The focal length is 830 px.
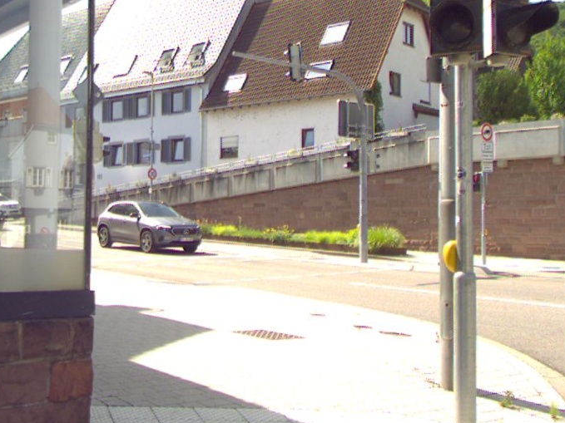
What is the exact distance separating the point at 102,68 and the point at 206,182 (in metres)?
17.3

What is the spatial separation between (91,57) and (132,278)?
42.0m

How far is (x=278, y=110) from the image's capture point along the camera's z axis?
44.4 metres

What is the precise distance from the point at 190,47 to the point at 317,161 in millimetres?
16563

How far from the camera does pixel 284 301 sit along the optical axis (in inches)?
507

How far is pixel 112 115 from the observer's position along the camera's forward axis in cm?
5156

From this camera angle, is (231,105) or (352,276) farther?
(231,105)

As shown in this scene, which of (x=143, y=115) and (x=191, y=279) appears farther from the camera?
(x=143, y=115)

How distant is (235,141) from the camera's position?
4603 centimetres

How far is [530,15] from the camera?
16.9 feet

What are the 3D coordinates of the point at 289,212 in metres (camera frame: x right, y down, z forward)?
(0.22, 0.03, 38.11)

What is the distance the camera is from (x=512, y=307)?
14.2m

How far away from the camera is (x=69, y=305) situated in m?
11.1

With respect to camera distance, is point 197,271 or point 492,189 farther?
point 492,189

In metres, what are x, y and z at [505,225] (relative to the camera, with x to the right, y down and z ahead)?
(7.81, 0.50, 32.58)

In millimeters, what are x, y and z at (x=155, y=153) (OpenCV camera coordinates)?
(-6620, -2913, 42786)

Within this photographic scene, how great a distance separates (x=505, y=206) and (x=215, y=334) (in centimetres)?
2499

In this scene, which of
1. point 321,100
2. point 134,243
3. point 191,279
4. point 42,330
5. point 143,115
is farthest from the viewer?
point 143,115

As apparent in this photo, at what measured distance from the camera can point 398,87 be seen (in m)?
45.5

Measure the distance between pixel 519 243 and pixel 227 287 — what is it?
1937 centimetres

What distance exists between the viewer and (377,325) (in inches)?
416

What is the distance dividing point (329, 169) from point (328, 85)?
23.0 feet

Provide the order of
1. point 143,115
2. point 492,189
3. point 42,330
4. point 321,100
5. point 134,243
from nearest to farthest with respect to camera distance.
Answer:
point 42,330 < point 134,243 < point 492,189 < point 321,100 < point 143,115
